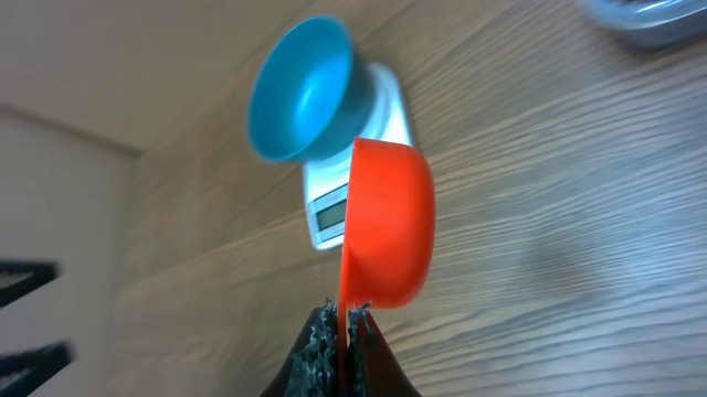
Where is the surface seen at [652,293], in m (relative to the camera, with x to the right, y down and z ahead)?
(0.205, 0.066, 0.241)

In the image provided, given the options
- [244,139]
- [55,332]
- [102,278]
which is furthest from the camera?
[102,278]

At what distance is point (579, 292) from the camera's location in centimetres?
26.8

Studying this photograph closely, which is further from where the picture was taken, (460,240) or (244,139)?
(244,139)

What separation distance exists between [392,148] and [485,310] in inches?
9.77

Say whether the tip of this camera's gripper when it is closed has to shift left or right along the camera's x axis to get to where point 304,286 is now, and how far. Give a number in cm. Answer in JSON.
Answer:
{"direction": "left", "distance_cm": 5.9}

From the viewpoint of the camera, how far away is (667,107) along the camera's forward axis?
0.26 m

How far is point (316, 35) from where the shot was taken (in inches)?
16.27

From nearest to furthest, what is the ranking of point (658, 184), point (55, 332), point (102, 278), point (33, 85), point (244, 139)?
point (658, 184), point (244, 139), point (33, 85), point (55, 332), point (102, 278)

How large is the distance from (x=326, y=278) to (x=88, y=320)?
0.72 metres

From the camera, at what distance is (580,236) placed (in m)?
0.28

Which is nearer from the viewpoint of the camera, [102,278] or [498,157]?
[498,157]

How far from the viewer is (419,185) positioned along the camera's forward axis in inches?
4.17

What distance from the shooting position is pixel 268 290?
19.76 inches

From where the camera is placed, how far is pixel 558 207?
0.29m

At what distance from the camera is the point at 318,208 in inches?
17.49

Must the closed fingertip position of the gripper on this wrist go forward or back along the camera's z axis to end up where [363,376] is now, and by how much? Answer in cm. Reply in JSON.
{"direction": "back", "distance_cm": 3.4}

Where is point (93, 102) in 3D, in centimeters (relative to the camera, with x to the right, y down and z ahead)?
(-56.9, -21.0, 78.7)

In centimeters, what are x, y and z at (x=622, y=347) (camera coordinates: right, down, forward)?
(18.7, 10.4, 24.4)

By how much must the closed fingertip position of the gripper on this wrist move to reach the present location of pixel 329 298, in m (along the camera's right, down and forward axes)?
(-0.024, 0.086, 0.332)

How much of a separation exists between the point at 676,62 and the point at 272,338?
497 mm

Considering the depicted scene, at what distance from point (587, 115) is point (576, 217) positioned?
0.283 feet

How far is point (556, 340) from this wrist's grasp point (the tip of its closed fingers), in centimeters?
24.7

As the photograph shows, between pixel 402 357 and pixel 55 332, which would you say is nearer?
pixel 402 357

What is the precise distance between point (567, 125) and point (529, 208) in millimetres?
77

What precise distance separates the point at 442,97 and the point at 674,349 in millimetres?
283

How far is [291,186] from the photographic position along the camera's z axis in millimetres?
525
